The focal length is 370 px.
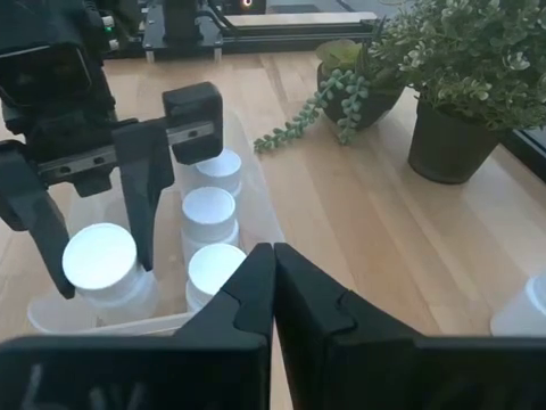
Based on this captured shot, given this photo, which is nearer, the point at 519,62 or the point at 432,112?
the point at 519,62

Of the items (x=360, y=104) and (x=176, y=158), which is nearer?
(x=176, y=158)

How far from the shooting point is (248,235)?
0.322 meters

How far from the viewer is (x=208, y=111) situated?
0.229 meters

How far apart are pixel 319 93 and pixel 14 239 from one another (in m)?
0.342

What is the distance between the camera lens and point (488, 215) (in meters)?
0.365

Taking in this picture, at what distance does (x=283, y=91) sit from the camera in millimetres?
520

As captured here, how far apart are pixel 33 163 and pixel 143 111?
0.940 ft

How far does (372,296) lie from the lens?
28.8cm

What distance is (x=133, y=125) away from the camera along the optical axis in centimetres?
19.9

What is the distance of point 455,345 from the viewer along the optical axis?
0.036 m

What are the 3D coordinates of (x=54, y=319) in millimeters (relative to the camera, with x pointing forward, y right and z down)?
(248, -156, 81)

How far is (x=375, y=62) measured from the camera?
36.1cm

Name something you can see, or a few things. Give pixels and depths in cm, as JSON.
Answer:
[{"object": "basket", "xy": [254, 207], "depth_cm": 34.6}]

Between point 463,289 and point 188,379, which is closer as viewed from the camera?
point 188,379

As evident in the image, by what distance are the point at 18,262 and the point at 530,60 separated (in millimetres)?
405

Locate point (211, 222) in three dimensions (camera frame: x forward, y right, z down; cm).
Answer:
(22.7, -3.9, 1.1)

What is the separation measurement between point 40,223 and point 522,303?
0.290m
